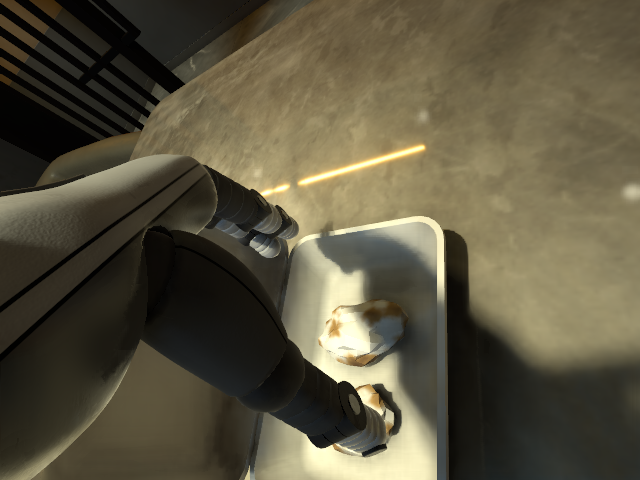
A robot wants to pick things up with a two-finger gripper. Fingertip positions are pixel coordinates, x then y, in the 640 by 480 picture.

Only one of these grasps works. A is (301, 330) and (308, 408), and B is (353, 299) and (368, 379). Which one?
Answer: B

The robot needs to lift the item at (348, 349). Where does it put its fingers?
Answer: [[363, 293], [370, 385]]

